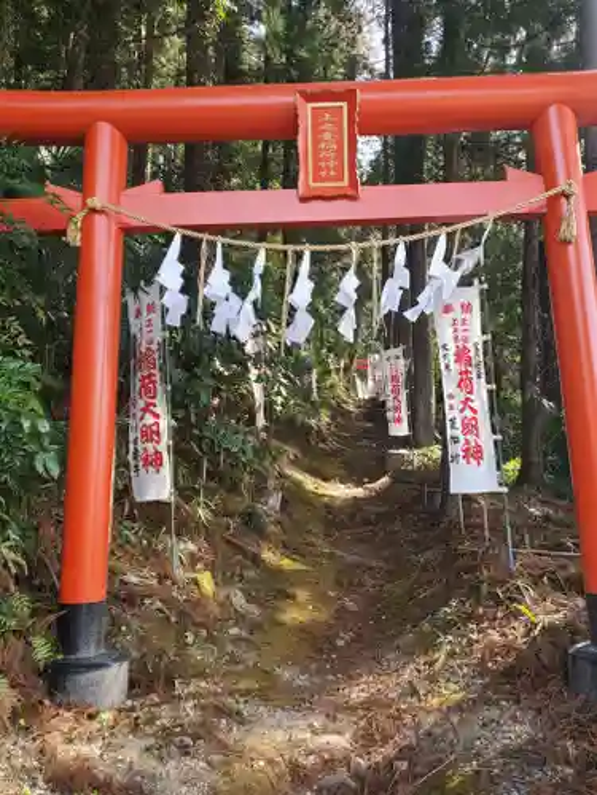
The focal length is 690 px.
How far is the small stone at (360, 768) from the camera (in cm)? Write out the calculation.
Endpoints: (358, 756), (358, 783)
Actual span ≈ 15.0 cm
Span in pixels = 783 - 756 = 27 px
Depth = focal length * actual span / span in pixels = 690 * 15.0 / 27 = 383.3 cm
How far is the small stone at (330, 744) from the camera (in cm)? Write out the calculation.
Endpoints: (309, 746), (351, 746)
Actual span ≈ 25.4 cm
Span in pixels = 351 - 309 = 42 px
Depth = focal length * actual span / span in pixels = 690 * 25.4 / 42 = 417.3 cm
